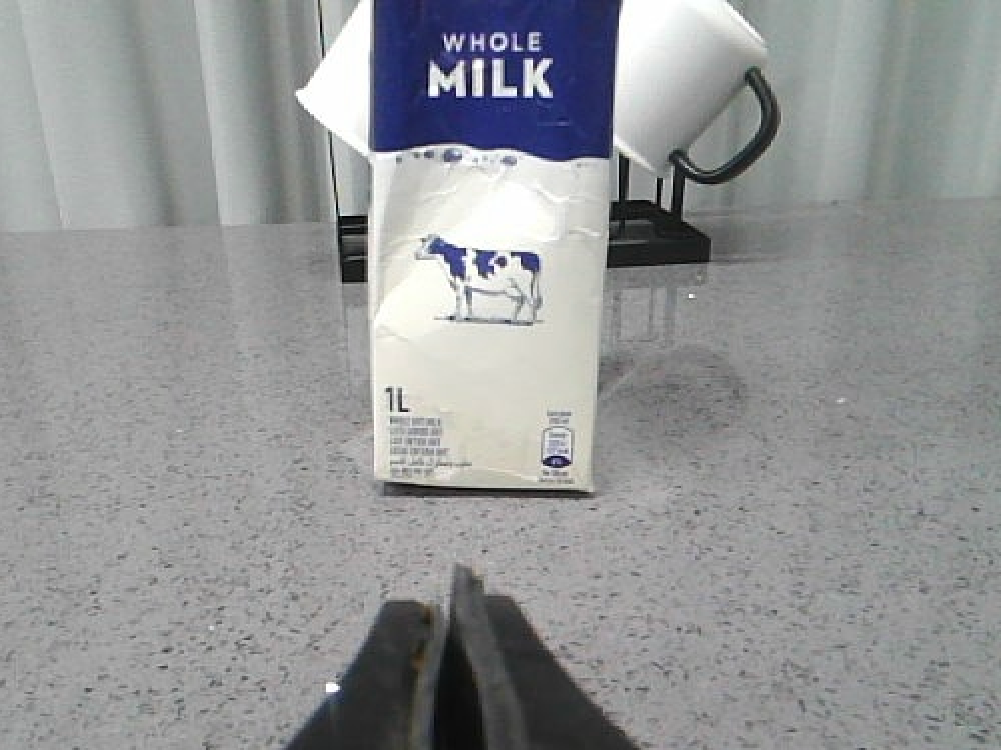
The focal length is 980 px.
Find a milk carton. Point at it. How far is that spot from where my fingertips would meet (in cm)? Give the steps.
Where the fingertips would meet: pixel (438, 720), depth ≈ 11.6 cm
Milk carton: pixel (491, 121), depth ≈ 28.3 cm
Forward = object depth - fingertip depth = 28.3 - 11.6 = 16.7 cm
Right of the fingertips ≈ 1.5 cm
Down from the fingertips ≈ -12.4 cm
Distance = sqrt(forward^2 + right^2 + down^2) = sqrt(16.7^2 + 1.5^2 + (-12.4)^2) = 20.9 cm
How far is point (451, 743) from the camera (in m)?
0.11
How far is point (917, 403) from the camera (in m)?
0.40
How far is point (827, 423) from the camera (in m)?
0.38
